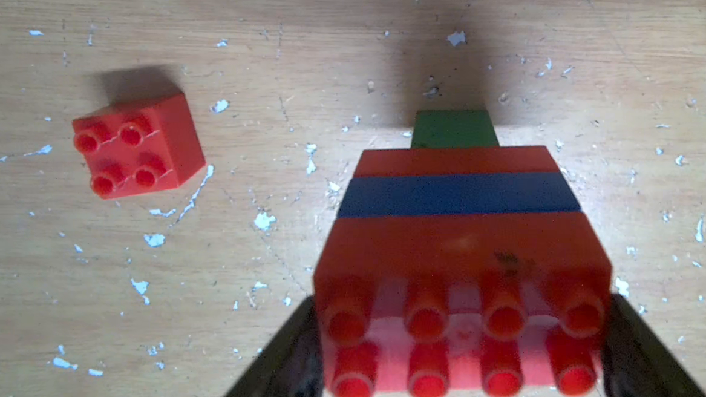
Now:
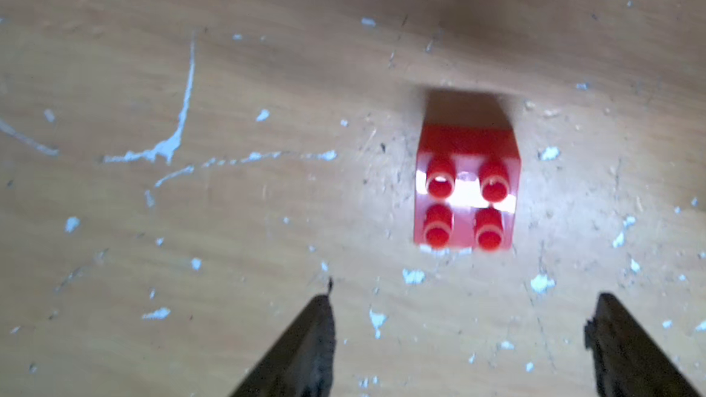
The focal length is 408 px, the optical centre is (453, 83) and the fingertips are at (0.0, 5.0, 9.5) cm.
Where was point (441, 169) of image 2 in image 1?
[85, 129]
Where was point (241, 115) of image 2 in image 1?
out of view
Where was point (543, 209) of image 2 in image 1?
[237, 155]
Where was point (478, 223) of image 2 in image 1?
[131, 168]
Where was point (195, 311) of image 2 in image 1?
out of view
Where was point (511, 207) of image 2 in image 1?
[165, 150]
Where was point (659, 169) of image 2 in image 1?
[315, 98]
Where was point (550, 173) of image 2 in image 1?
[229, 122]
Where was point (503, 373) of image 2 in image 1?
[268, 313]
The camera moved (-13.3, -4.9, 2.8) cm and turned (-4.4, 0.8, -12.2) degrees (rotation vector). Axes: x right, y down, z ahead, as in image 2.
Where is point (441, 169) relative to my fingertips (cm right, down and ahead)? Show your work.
Same point in image 1: (85, 129)
Lens distortion: small
Without the rotation = (85, 129) rotated by (4.4, -0.8, 12.2) degrees = (76, 18)
Parallax in x = 76 - 441 = -365 px
Pixels from centre = 76 - 453 = -377 px
Depth = (focal length × move right - pixels from centre × move ahead) / parallax = (408 × (-13.3) - (-377) × 2.8) / (-365) = (-5426.4 - (-1055.6)) / (-365) = -4370.8 / (-365) = 12.0 cm
Right of the camera = (x - centre x) × depth / focal length = (441 - 453) × 12.0 / 408 = -0.4 cm
Down from the camera = (y - centre y) × depth / focal length = (169 - 83) × 12.0 / 408 = 2.5 cm
Offset = (right, down, depth) - fingertips = (-0.4, 2.5, 12.0) - (0.0, 5.0, 9.5) = (-0.4, -2.5, 2.5) cm
Is that point where the fingertips would close? no
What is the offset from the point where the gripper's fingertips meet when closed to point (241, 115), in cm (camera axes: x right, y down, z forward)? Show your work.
Same point in image 1: out of view, so can't triangulate
Depth ≈ 13.9 cm
Right of the camera = (x - centre x) × depth / focal length = (241 - 453) × 13.9 / 408 = -7.2 cm
Down from the camera = (y - centre y) × depth / focal length = (115 - 83) × 13.9 / 408 = 1.1 cm
Offset = (right, down, depth) - fingertips = (-7.2, 1.1, 13.9) - (0.0, 5.0, 9.5) = (-7.2, -3.9, 4.4) cm
Is that point where the fingertips would close? no
